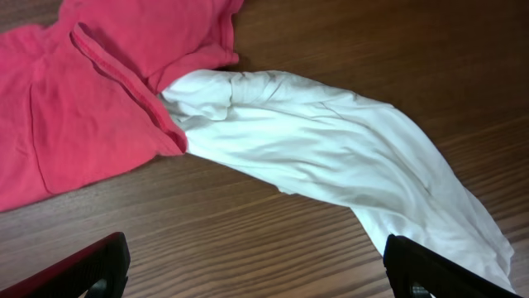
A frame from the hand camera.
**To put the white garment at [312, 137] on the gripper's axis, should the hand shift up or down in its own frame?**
down

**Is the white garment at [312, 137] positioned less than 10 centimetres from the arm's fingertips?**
no

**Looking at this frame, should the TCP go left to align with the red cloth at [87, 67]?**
yes

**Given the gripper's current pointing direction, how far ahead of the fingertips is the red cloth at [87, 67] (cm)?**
23.9 centimetres

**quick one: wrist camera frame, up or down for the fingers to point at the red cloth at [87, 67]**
up

